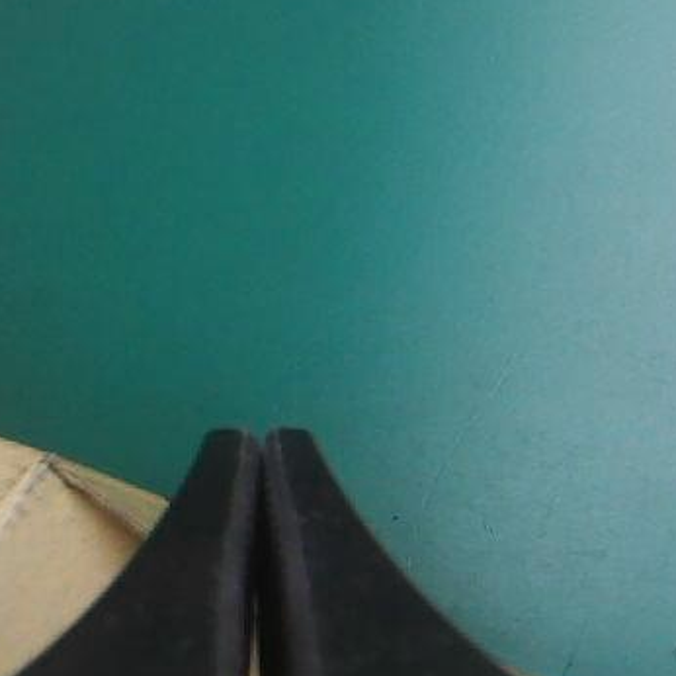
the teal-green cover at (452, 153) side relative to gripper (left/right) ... right
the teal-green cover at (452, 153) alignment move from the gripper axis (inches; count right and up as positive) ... [4, -2]
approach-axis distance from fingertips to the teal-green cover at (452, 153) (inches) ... 13
